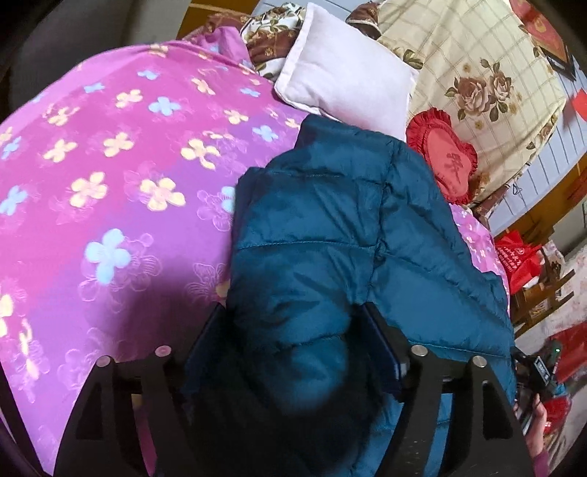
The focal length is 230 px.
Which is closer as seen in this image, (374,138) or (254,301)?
(254,301)

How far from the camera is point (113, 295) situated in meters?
0.11

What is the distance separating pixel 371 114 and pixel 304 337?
0.54 metres

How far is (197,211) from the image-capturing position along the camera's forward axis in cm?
17.2

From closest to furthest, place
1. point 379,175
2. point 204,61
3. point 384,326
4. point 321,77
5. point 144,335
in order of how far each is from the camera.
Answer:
point 384,326 < point 144,335 < point 379,175 < point 204,61 < point 321,77

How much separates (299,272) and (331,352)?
1.63 inches

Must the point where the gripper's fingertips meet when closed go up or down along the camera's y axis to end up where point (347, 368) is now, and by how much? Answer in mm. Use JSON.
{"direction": "down", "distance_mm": 22}

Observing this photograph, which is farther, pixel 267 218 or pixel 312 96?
pixel 312 96

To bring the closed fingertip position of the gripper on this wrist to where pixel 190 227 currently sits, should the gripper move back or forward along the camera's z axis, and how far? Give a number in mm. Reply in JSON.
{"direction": "forward", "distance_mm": 31}

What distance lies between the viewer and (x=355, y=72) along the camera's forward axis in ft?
1.33

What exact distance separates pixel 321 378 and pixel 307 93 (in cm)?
48.5

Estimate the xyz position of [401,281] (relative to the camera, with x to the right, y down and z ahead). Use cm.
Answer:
(6.8, 2.2, 13.0)

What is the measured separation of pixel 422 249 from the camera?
5.63 inches

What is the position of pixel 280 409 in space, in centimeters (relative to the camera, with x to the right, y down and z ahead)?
(-0.6, 7.0, 7.8)

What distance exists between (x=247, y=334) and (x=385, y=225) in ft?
0.36

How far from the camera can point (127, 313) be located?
108 mm

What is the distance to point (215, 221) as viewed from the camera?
176 mm

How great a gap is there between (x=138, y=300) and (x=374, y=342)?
13.7 cm

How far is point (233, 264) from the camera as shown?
4.64 inches

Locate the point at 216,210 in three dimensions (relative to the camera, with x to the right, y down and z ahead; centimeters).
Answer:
(-6.5, -3.1, 18.2)

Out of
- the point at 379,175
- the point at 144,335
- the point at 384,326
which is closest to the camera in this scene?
the point at 384,326

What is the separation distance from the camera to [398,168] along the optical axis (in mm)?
162

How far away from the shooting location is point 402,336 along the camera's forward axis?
7.9cm

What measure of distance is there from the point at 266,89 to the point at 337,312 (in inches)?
18.41

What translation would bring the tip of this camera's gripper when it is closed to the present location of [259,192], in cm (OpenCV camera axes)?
(-2.0, -6.7, 0.3)

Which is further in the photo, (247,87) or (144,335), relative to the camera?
(247,87)

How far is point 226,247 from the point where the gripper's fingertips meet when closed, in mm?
73
